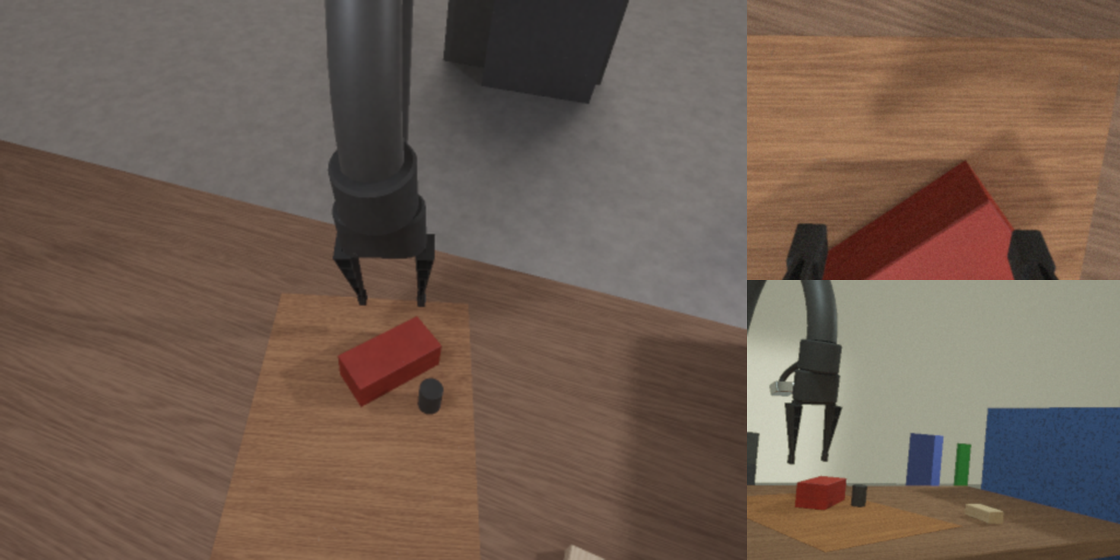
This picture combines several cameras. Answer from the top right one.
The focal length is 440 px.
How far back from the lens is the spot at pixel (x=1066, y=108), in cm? Close to 21.4 cm.
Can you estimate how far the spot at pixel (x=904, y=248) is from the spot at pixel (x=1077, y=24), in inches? Close to 4.9 in.
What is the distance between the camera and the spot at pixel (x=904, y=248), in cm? About 18.1 cm.
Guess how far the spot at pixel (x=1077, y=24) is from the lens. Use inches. About 7.9 in.
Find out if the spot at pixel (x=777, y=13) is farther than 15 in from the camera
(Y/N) N
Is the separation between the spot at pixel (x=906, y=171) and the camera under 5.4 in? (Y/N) N
